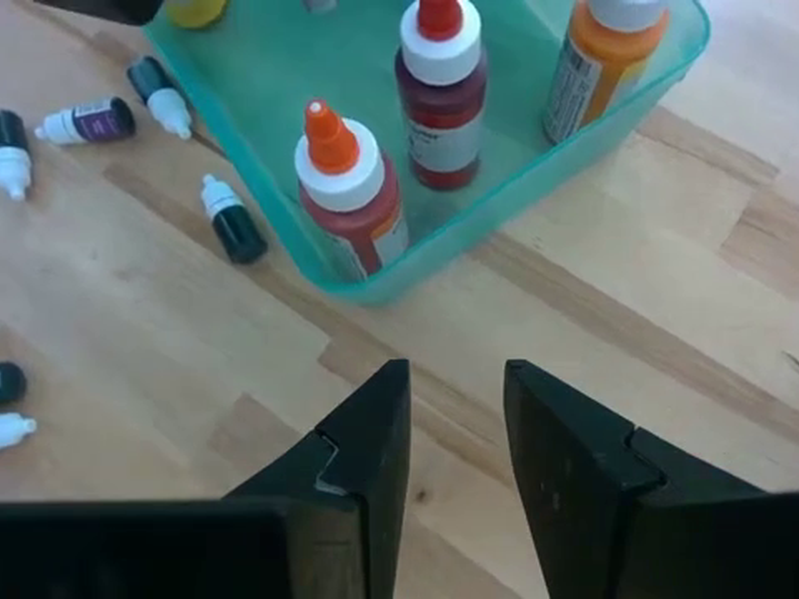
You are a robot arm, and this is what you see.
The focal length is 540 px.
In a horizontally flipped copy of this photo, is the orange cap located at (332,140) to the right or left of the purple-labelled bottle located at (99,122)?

Left.

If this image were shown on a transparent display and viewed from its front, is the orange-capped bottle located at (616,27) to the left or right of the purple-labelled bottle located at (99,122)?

Right.

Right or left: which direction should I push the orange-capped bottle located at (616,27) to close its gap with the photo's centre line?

Left.

